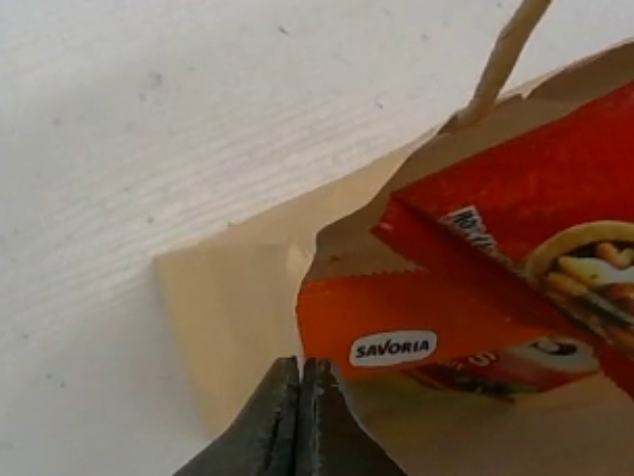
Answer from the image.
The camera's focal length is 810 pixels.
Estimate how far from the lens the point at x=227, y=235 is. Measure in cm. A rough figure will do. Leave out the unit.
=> 33
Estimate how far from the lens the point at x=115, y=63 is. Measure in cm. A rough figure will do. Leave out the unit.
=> 33
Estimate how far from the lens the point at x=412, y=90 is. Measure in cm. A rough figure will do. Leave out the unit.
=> 36
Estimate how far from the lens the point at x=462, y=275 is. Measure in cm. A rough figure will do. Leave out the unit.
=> 16
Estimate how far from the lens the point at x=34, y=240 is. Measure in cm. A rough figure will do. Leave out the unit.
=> 31
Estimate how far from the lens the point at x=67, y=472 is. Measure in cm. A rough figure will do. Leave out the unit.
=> 31
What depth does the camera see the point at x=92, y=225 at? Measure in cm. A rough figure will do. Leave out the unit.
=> 32
